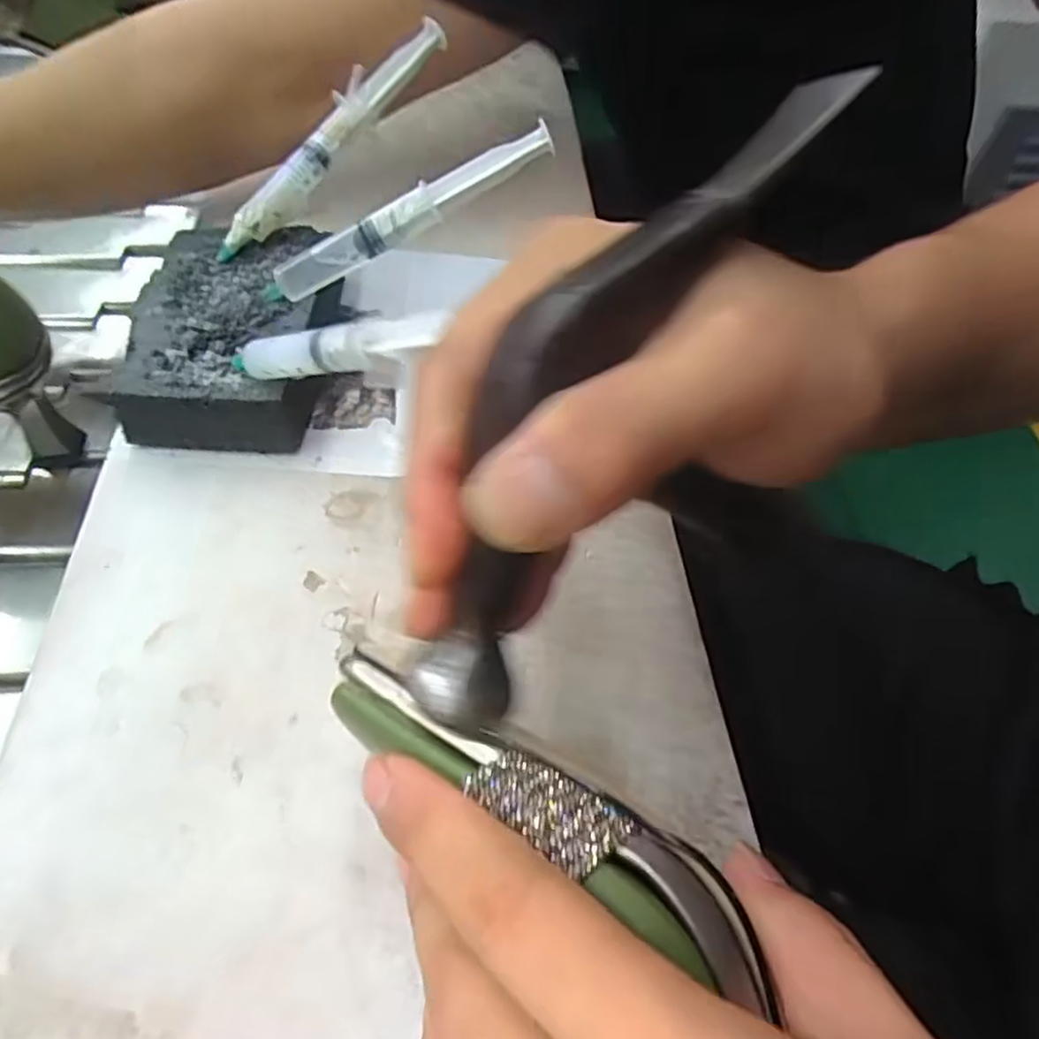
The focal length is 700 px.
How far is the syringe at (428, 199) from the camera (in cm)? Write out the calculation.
Edge pixels: (270, 295), (550, 133)
True size: about 14.4 cm
Apparent size = sqrt((550 - 270)^2 + (295 - 133)^2) = 323 px
Depth = focal length * true size / apparent size = 700 * 14.4 / 323 = 31.2 cm
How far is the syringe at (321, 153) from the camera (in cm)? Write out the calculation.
Edge pixels: (434, 20), (220, 262)
True size: about 16.3 cm
Apparent size = sqrt((434 - 220)^2 + (262 - 20)^2) = 323 px
Depth = focal length * true size / apparent size = 700 * 16.3 / 323 = 35.3 cm
